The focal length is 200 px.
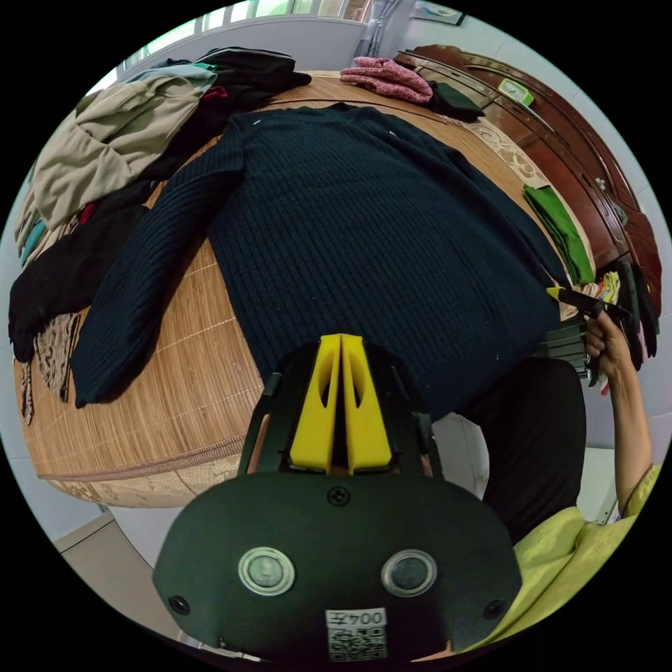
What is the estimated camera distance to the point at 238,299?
202 mm

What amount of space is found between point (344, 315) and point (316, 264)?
71mm

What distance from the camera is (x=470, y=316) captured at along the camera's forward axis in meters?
0.239

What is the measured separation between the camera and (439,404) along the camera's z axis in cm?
21.9

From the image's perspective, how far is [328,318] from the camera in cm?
21.1

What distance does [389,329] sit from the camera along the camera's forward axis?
0.218m

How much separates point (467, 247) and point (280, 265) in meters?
0.300

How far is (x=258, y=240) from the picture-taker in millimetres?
219

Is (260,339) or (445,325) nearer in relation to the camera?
(260,339)

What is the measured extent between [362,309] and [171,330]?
9.22 inches

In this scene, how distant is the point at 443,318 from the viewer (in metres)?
0.232

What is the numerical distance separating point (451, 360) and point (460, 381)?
3.3 cm

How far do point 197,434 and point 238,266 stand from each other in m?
0.201

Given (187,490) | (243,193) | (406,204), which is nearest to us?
(187,490)

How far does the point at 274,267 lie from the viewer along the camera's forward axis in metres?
0.215

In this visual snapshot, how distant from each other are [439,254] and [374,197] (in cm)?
13.9

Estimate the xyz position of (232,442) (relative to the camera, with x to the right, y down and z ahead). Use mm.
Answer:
(-114, 108, 179)

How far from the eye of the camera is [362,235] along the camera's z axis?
0.242 metres

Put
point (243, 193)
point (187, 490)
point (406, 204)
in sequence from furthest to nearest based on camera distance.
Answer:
point (406, 204), point (243, 193), point (187, 490)

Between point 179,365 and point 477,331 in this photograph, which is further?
point 477,331

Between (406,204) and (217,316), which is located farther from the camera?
(406,204)

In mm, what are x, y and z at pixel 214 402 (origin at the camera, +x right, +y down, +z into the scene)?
(-135, 66, 185)

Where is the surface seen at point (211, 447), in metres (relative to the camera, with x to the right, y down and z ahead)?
(-0.140, 0.116, 0.174)
